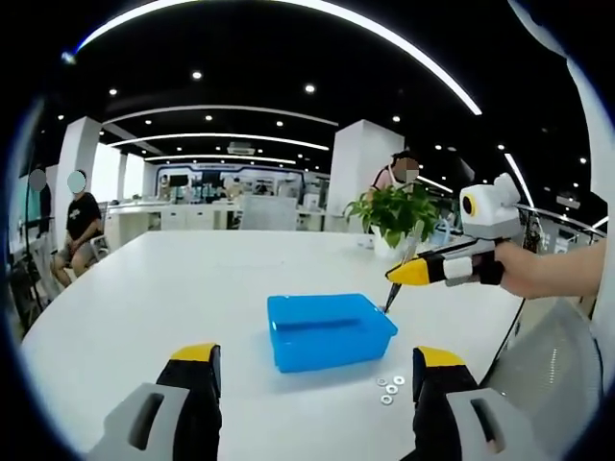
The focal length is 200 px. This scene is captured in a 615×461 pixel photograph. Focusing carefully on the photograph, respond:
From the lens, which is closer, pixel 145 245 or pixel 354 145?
pixel 145 245

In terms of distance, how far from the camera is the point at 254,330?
300 mm

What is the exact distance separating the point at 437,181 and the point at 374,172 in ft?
7.74

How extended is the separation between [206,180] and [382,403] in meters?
5.71

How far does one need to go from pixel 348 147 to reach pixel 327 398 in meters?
3.68

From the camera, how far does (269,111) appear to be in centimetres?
311.9

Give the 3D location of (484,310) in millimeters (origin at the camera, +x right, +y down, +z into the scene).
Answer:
(467, 169, 405)

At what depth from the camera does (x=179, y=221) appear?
2.17 meters

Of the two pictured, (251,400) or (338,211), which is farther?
(338,211)

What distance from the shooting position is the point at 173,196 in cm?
412.2

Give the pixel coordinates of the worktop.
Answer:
(145, 299)

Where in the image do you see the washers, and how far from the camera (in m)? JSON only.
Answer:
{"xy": [389, 389], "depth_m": 0.203}

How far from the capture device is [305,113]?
3210 millimetres

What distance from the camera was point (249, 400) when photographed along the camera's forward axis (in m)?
0.17

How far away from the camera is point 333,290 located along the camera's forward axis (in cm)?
48.6

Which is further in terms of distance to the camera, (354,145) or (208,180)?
(208,180)

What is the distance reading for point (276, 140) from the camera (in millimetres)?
4479

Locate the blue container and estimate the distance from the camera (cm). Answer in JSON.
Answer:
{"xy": [329, 331], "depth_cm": 32.0}

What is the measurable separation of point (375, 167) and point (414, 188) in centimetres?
263.0

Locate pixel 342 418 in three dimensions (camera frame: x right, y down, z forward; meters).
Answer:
(0.027, 0.182, 0.163)
